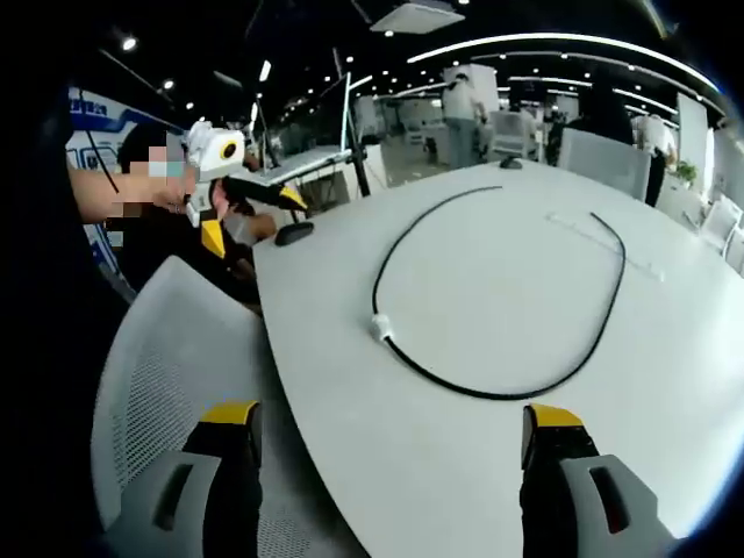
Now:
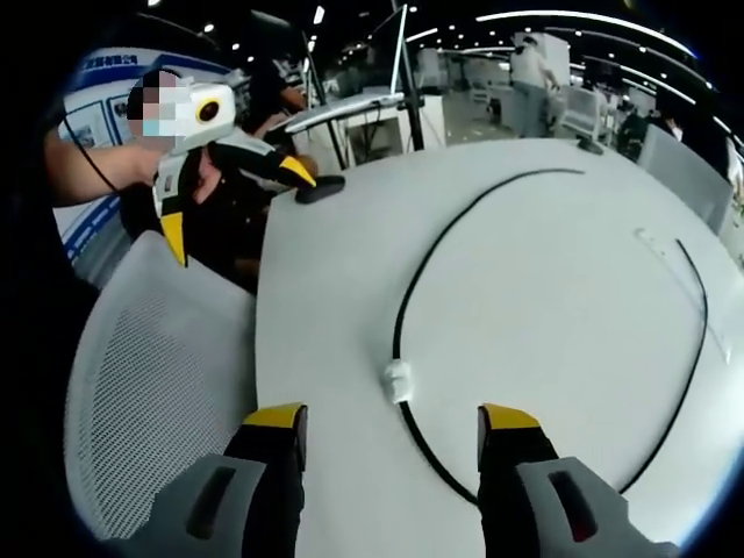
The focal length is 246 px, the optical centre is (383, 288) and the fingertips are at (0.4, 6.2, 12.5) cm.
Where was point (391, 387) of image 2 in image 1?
[377, 331]
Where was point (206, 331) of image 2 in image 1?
[226, 336]
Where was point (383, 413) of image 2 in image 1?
[373, 350]
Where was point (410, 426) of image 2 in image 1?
[395, 349]
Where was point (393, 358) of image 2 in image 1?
[374, 314]
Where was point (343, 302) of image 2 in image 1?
[331, 299]
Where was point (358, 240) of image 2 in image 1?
[332, 261]
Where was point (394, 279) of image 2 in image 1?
[364, 279]
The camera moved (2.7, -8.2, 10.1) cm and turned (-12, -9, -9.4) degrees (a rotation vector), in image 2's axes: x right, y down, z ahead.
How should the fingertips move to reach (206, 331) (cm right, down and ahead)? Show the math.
In image 1: (226, 336)
Lens distortion: too large to triangulate
Depth by eye ≈ 22.9 cm
Right of the camera ≈ -20.5 cm
Down from the camera ≈ 5.0 cm
Offset = (right, down, depth) - fingertips = (-20.5, 5.0, 22.9) - (0.4, 6.2, 12.5) = (-20.9, -1.2, 10.4) cm
Is that point where the fingertips would close? no
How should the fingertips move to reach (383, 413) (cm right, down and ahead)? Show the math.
In image 1: (373, 350)
Lens distortion: too large to triangulate
Depth by eye ≈ 17.2 cm
Right of the camera ≈ 0.0 cm
Down from the camera ≈ 9.6 cm
Offset = (right, down, depth) - fingertips = (0.0, 9.6, 17.2) - (0.4, 6.2, 12.5) = (-0.4, 3.4, 4.7) cm
Is that point where the fingertips would close? no
